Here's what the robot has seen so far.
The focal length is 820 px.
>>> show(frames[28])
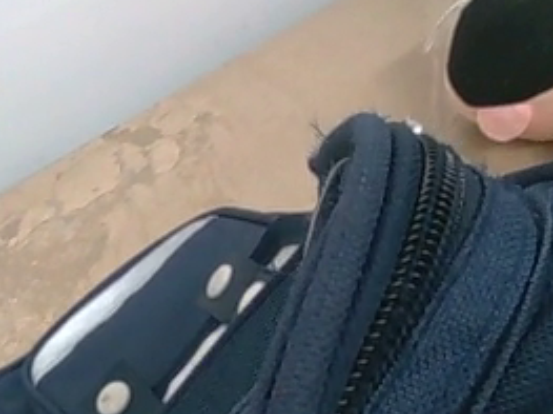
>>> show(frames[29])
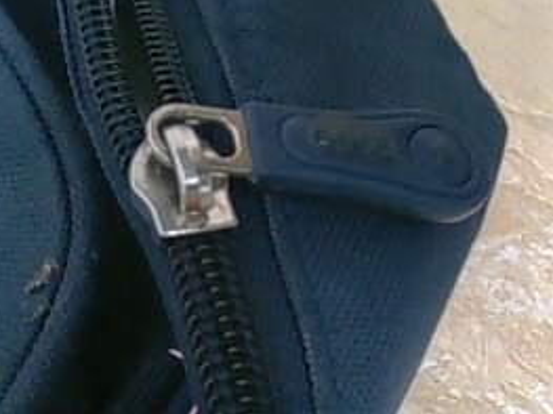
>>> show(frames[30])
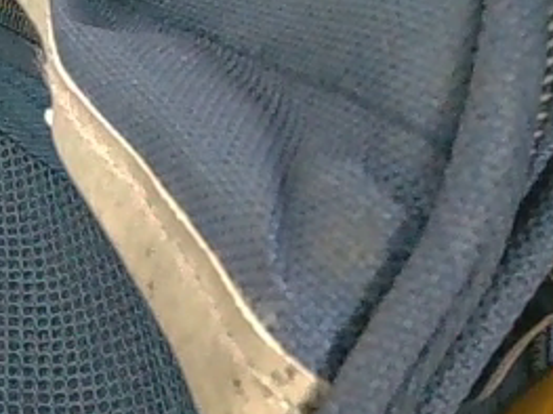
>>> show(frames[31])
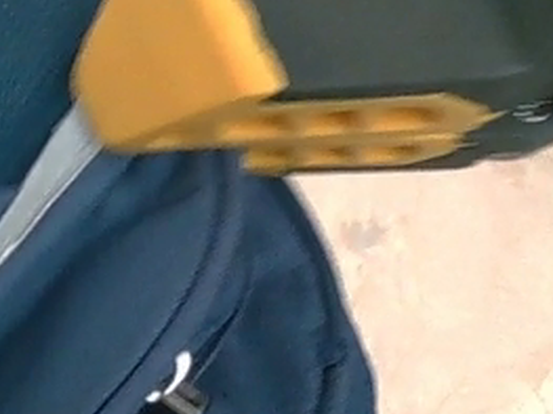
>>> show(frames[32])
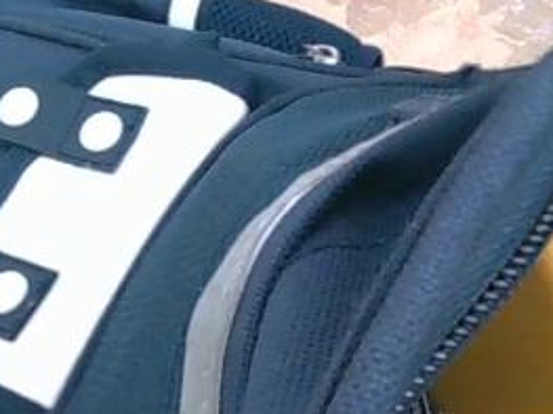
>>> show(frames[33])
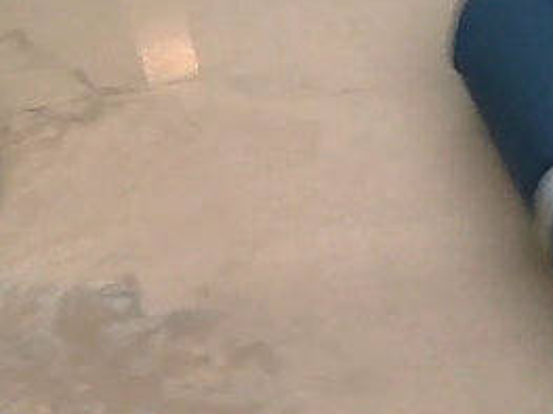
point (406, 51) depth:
29.5 centimeters
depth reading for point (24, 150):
29.1 centimeters
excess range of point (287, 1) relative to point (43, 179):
5.4 centimeters
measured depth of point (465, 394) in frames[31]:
33.1 centimeters
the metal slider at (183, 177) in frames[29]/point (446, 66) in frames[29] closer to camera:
the metal slider at (183, 177) in frames[29]
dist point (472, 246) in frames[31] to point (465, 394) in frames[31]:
7.3 centimeters
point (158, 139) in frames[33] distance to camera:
28.3 centimeters
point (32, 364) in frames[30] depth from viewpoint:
11.3 centimeters
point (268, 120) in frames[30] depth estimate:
8.2 centimeters
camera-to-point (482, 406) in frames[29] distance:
17.5 centimeters
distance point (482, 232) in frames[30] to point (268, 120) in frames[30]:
2.6 centimeters
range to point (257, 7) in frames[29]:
10.6 centimeters
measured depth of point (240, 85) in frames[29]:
9.7 centimeters
